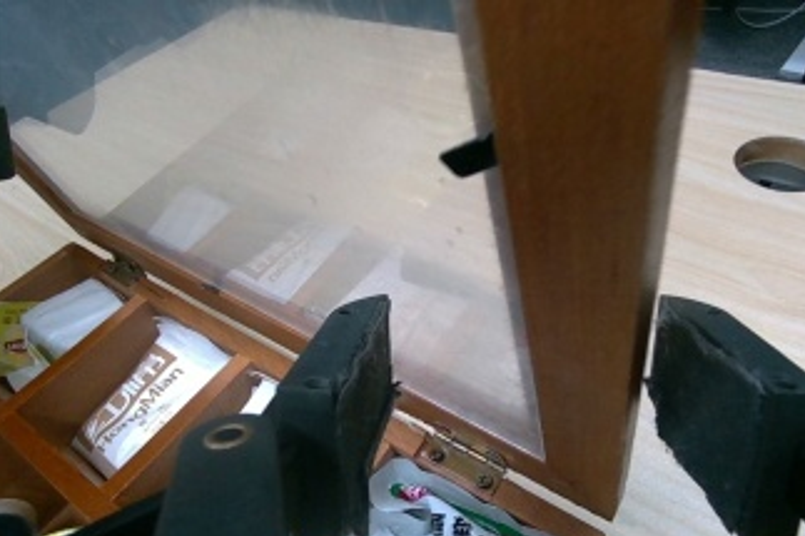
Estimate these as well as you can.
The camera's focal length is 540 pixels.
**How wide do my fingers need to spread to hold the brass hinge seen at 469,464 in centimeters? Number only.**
1.2

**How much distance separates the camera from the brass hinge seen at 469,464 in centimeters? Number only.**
15.1

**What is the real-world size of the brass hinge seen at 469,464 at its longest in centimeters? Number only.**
2.5

